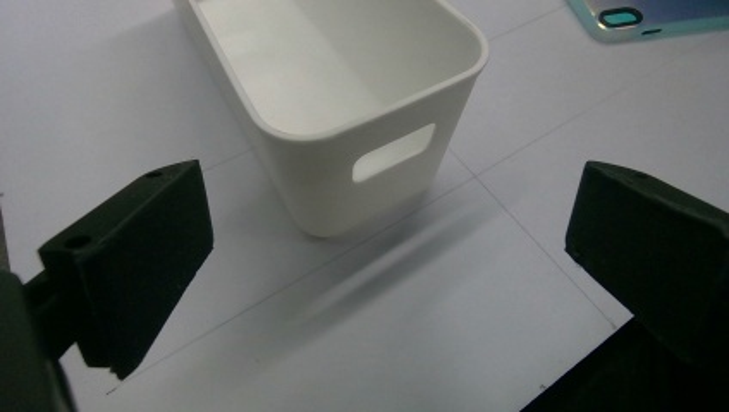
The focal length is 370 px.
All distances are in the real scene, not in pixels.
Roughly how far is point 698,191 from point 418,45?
7.59 inches

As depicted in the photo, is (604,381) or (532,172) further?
(532,172)

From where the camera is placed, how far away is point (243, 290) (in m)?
0.19

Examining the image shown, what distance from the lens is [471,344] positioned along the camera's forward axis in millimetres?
181

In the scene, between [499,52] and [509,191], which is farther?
[499,52]

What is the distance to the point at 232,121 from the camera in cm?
25.0

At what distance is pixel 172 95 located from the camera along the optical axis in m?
0.26

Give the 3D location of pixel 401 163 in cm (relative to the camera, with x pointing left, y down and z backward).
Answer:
(-1.7, -1.9, -17.1)

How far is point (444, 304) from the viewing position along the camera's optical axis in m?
0.19

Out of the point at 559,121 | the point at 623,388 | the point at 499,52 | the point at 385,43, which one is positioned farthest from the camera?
the point at 499,52

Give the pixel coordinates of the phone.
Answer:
[654, 18]

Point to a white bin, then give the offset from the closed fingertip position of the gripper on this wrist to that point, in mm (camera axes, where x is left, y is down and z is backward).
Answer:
(318,187), offset (23, -3, -44)

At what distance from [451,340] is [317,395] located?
6.8 centimetres

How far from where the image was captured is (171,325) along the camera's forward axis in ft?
0.61

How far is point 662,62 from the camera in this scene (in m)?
0.28

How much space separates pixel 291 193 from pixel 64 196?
0.16m

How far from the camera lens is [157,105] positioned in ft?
0.84

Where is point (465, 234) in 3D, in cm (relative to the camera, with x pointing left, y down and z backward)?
(-5.6, 1.6, -21.0)

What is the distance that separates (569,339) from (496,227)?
0.218ft
